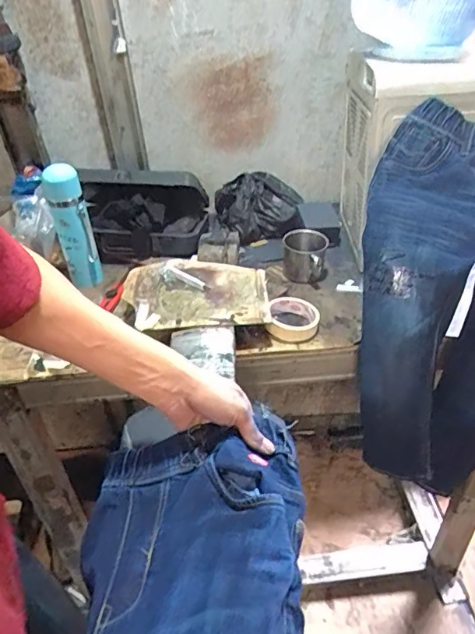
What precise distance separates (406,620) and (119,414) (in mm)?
983

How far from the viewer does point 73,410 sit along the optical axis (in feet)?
5.208

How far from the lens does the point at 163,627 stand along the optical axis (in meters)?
0.433

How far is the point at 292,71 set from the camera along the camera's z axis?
1.124 metres

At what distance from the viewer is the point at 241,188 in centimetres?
106.3

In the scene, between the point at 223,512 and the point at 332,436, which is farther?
the point at 332,436

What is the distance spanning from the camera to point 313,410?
5.573ft

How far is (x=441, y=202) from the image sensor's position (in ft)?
2.366

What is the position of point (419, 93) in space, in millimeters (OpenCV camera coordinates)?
(281, -346, 772)

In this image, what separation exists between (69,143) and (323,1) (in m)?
0.644

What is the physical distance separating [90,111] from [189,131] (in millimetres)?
232

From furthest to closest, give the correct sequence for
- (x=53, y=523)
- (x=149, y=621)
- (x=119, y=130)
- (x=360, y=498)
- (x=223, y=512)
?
(x=360, y=498), (x=119, y=130), (x=53, y=523), (x=223, y=512), (x=149, y=621)

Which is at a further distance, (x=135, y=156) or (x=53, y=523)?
(x=135, y=156)

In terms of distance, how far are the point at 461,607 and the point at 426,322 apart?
96.8 cm

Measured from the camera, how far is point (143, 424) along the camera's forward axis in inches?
24.74

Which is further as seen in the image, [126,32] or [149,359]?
[126,32]

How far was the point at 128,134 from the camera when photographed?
1201mm

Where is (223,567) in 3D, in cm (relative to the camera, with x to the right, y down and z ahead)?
(-1.3, 23.0, 45.9)

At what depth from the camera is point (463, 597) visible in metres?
1.282

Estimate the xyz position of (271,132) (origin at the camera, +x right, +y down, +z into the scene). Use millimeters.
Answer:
(81, -442, 1193)

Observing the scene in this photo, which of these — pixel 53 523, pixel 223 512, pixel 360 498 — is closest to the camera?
pixel 223 512

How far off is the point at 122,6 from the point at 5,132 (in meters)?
0.367

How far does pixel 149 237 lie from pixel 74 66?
1.449 feet
